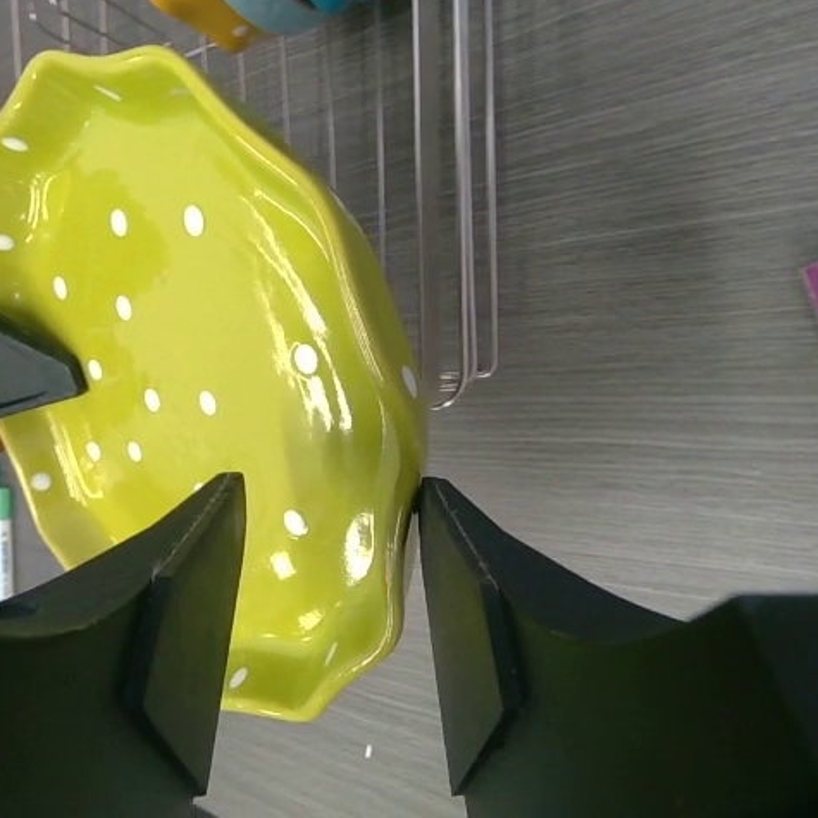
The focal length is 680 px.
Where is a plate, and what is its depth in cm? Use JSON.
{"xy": [145, 231], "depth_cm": 19.9}
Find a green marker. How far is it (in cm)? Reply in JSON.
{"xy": [0, 500], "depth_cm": 62.1}
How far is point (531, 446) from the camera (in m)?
0.319
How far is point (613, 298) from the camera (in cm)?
29.1
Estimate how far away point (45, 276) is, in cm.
23.3
